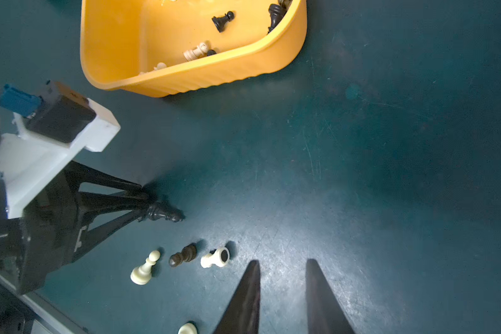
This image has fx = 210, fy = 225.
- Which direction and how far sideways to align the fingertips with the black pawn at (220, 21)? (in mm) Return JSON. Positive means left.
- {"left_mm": 66}
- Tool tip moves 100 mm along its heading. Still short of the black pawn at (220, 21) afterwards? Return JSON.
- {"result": true}
